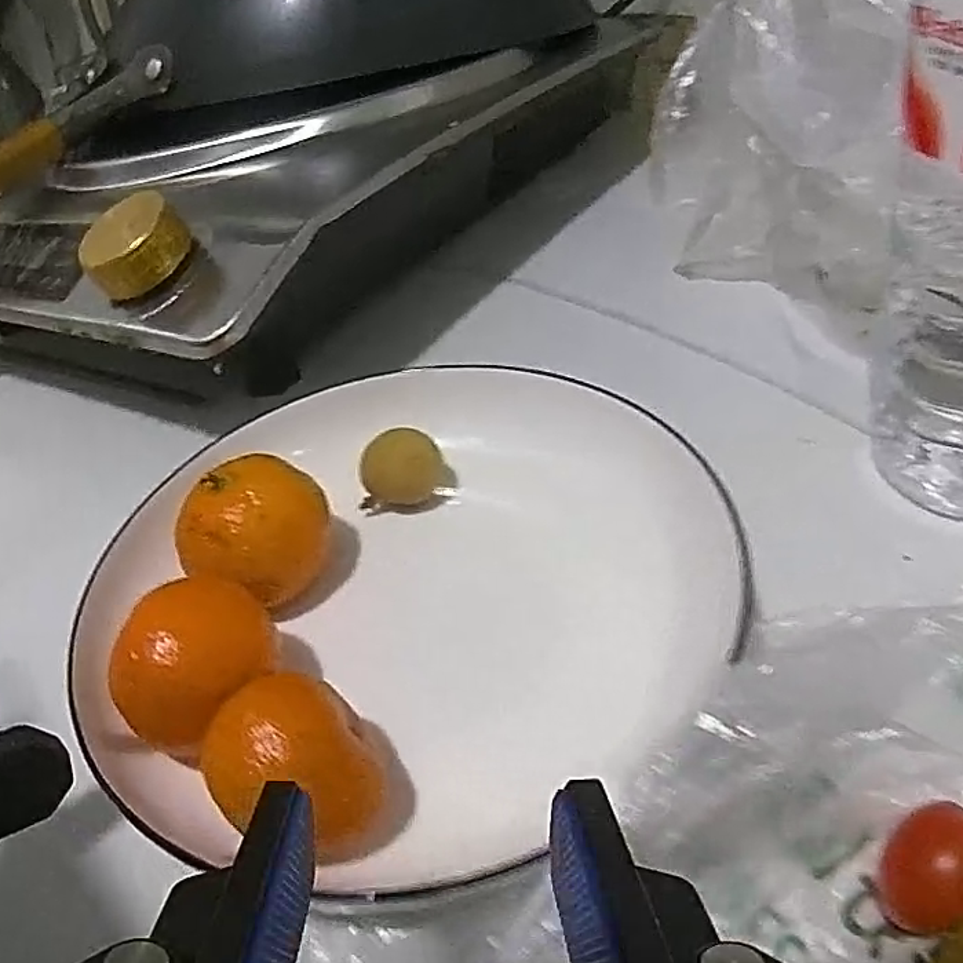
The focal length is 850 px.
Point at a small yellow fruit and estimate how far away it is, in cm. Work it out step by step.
Pixel: (400, 466)
Edge pixels: (358, 469), (449, 469)
Size in the image = 449 − 358 = 91 px
Actual size ≈ 2.7 cm
Distance = focal length × actual size / size in the image = 850 × 2.7 / 91 = 25.2 cm
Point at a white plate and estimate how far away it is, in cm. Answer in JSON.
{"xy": [580, 533], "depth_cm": 23.9}
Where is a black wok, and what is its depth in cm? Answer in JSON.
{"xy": [343, 10], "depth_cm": 33.6}
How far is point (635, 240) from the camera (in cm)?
38.2
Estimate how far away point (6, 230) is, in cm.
35.8
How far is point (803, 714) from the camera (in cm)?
14.6
